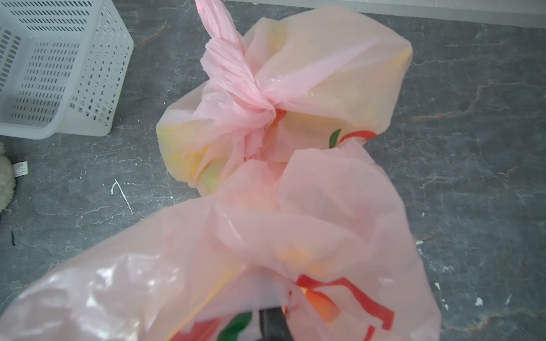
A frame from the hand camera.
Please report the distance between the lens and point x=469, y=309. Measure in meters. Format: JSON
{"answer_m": 0.244}
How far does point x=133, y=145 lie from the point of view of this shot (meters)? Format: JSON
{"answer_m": 0.347}
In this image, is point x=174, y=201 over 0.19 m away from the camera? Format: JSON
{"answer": true}
